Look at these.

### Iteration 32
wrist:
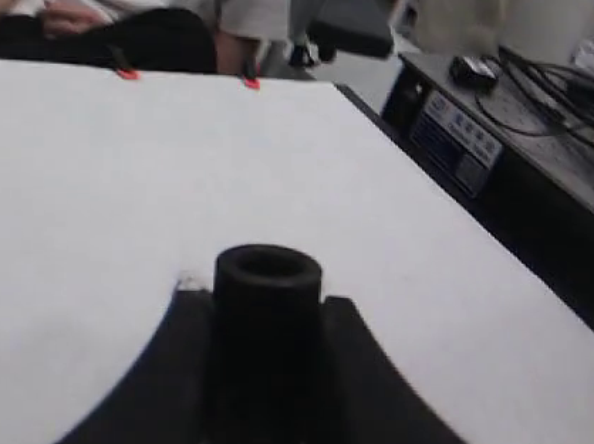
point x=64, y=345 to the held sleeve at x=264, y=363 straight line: 31.6cm

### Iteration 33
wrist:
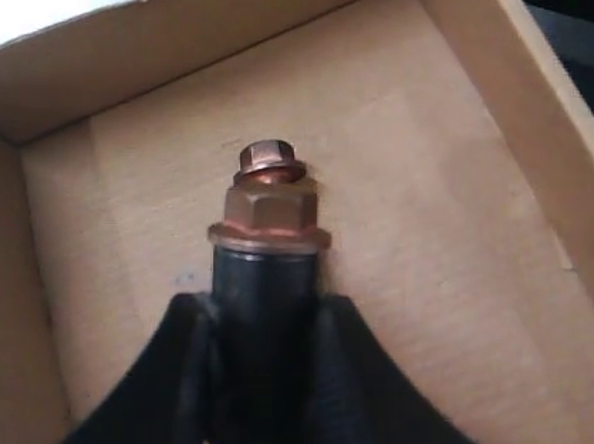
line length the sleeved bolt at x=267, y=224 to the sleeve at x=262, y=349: 2.0cm
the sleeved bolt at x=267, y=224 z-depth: 11.3cm

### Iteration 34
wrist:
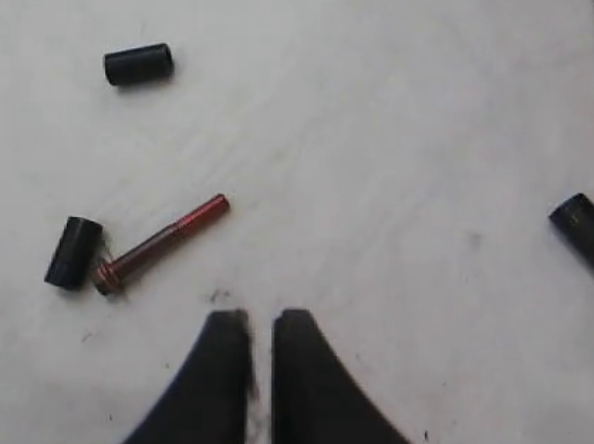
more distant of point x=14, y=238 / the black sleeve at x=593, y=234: point x=14, y=238

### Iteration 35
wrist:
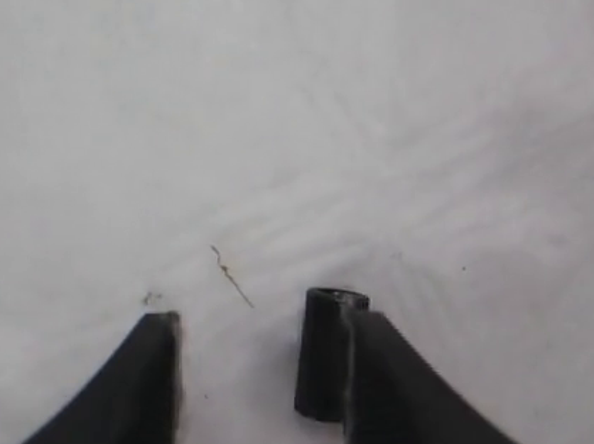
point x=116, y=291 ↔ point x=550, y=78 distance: 14.1cm
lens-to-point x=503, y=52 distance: 20.2cm
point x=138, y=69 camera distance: 19.8cm
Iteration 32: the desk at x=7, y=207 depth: 46.9cm

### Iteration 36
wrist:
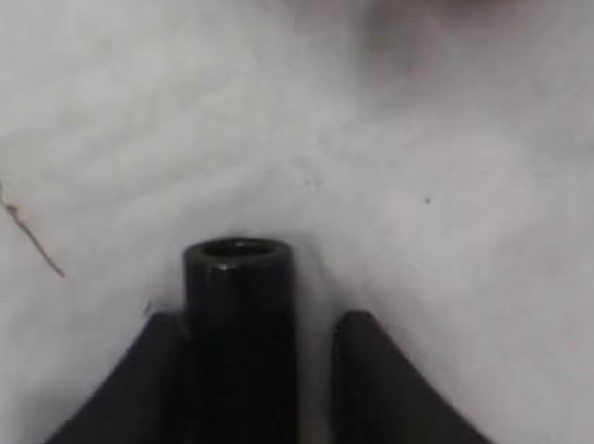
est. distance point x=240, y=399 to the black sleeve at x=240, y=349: 0.8cm

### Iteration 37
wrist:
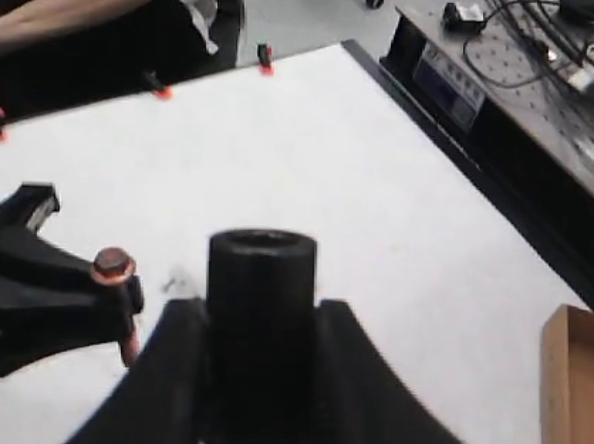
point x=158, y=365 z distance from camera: 9.1cm
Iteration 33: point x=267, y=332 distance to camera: 10.8cm
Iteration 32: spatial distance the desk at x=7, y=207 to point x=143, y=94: 23.7cm
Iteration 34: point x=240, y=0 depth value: 34.7cm
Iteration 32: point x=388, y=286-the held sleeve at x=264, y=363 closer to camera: the held sleeve at x=264, y=363
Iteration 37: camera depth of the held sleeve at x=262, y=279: 10.5cm
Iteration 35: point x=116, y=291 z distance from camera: 20.2cm
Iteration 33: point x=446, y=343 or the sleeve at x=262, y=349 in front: the sleeve at x=262, y=349
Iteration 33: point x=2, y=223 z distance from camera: 19.5cm
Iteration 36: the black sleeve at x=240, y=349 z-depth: 10.5cm
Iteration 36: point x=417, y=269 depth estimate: 11.8cm
